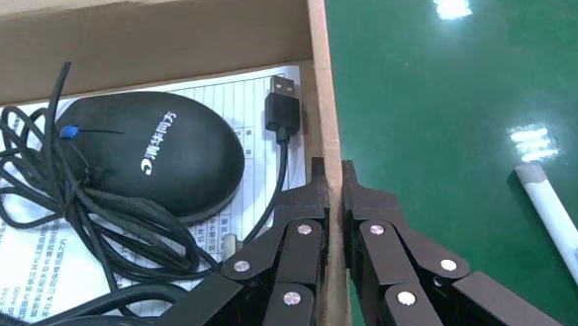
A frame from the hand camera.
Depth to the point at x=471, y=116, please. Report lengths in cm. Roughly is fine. It's 96 cm away.
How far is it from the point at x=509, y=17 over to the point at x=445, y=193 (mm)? Just about 559 mm.
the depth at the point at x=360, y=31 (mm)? That's 1079 mm.
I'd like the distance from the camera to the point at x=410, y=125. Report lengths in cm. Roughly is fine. Around 95 cm.
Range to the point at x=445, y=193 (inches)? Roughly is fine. That's 34 in.
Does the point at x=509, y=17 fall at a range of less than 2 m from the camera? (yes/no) yes
